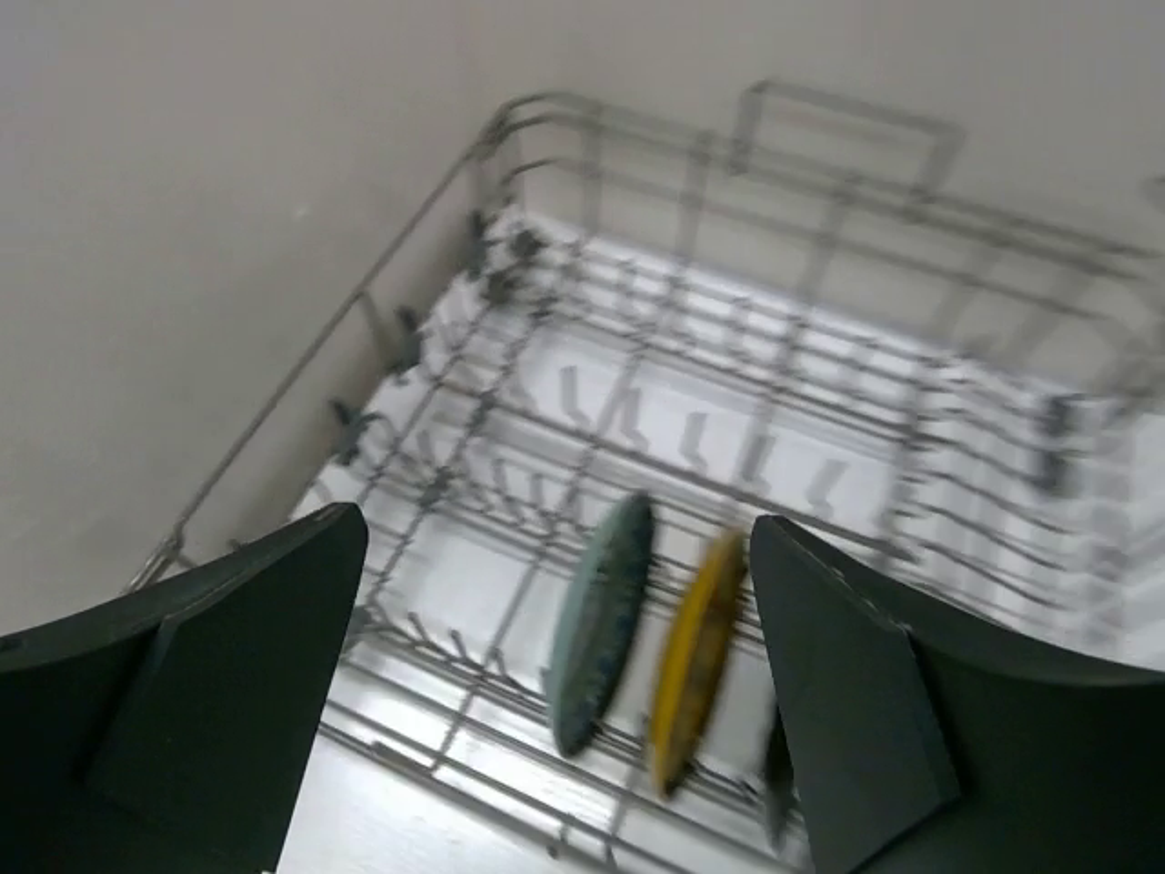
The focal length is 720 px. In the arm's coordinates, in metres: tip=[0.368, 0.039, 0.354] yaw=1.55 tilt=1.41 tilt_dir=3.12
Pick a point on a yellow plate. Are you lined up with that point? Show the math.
Yellow plate: pixel (694, 660)
Where the gripper would land if lowered straight down: (581, 739)
Gap right in the image ≈ 0.054 m
Gap up in the image ≈ 0.018 m
Image right, in the arm's axes = (cos(yaw), sin(yaw)) = (cos(1.55), sin(1.55)) = (0.021, 1.000)
Image up, in the arm's axes = (-sin(yaw), cos(yaw)) = (-1.000, 0.021)
Move = gap right × image right + gap up × image up = 0.054 × (0.021, 1.000) + 0.018 × (-1.000, 0.021) = (-0.017, 0.054) m
New position = tip + move = (0.368, 0.039) + (-0.017, 0.054) = (0.351, 0.093) m
Length of the move = √((-0.017)² + 0.054²) = 0.057 m
Lined up (within 0.02 m)? 0.057 ≥ 0.02, so no
